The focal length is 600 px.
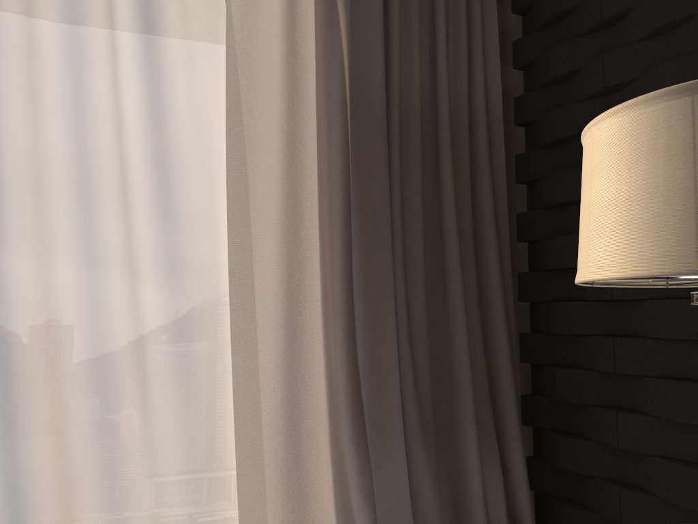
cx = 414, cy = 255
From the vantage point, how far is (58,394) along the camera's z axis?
1.28m

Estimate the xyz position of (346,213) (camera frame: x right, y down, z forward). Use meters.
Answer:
(-0.18, -0.11, 1.62)

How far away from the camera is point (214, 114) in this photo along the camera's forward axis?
1.55 meters

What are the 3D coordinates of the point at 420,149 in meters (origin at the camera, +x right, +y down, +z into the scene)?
(0.02, -0.34, 1.88)

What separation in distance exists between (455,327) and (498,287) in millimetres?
247

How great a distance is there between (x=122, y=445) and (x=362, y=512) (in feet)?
1.94

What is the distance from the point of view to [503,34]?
7.40 feet

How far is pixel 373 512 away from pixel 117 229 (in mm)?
917

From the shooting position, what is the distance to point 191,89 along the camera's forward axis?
1.50 meters

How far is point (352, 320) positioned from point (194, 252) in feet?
1.41

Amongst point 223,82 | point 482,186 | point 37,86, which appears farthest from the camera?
point 482,186

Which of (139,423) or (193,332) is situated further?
(193,332)

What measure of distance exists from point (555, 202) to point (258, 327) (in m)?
0.96

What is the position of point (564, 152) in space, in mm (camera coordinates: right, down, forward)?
(470, -324, 1879)

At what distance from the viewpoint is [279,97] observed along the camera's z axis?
164 cm

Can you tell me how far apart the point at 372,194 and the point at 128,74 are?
69 centimetres

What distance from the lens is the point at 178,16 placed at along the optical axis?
4.85 feet

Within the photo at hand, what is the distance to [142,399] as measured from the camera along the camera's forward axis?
1.38m

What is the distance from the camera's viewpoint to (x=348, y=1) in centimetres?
172

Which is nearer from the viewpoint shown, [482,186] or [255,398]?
[255,398]

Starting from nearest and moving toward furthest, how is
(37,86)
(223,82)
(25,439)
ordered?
(25,439), (37,86), (223,82)

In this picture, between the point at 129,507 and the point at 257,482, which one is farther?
the point at 257,482

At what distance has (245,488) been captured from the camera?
4.90 feet
